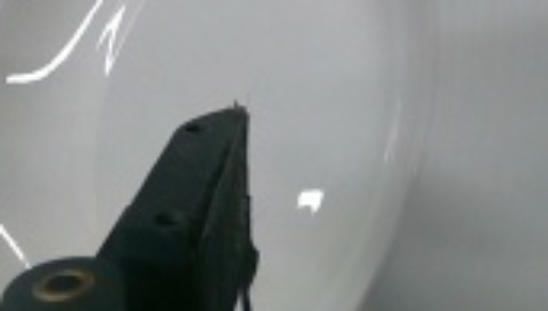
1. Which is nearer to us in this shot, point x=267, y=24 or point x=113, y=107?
point x=267, y=24
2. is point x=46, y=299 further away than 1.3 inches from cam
Yes
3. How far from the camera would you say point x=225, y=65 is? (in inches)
6.4
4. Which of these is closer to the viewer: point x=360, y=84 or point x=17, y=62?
point x=360, y=84
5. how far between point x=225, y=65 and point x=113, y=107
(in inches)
1.7
